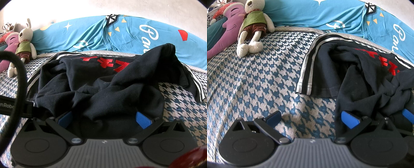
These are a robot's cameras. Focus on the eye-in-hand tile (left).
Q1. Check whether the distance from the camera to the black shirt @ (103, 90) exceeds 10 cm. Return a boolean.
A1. True

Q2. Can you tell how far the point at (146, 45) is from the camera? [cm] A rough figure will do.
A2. Around 32 cm

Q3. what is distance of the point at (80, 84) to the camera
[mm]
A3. Around 166 mm

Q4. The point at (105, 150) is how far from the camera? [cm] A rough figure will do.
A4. Around 5 cm

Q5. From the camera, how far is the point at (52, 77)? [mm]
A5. Around 199 mm

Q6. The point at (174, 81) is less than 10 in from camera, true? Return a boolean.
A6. True

